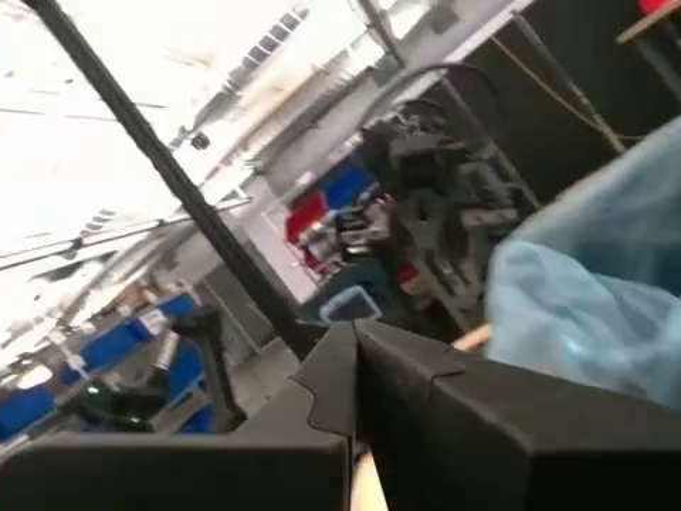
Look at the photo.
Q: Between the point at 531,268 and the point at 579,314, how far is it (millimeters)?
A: 48 mm
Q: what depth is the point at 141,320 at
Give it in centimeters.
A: 410.2 cm
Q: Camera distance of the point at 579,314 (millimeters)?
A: 220 mm
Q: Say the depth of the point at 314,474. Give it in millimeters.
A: 34 mm
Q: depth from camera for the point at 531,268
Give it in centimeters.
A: 26.4 cm
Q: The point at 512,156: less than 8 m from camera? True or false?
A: True
